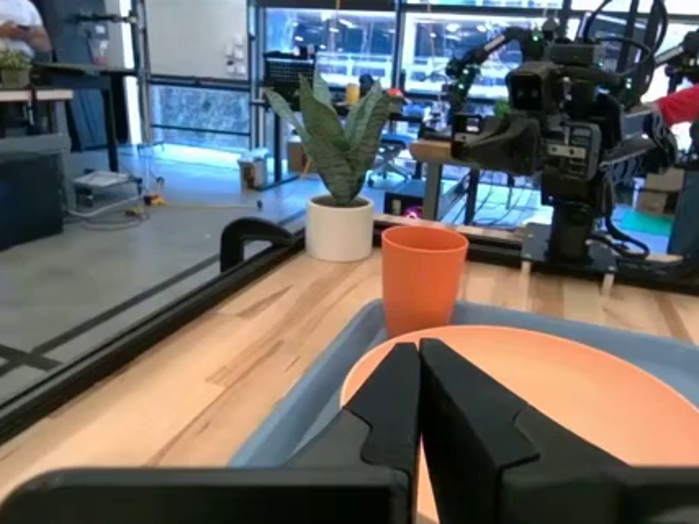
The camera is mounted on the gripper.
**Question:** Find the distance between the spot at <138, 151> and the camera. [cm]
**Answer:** 452.6 cm

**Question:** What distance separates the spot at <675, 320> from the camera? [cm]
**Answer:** 59.5 cm

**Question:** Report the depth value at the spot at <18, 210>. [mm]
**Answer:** 2817 mm

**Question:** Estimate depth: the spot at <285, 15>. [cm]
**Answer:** 410.6 cm

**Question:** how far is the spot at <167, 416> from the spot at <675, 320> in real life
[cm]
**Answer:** 55.1 cm

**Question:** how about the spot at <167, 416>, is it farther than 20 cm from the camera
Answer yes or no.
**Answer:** yes

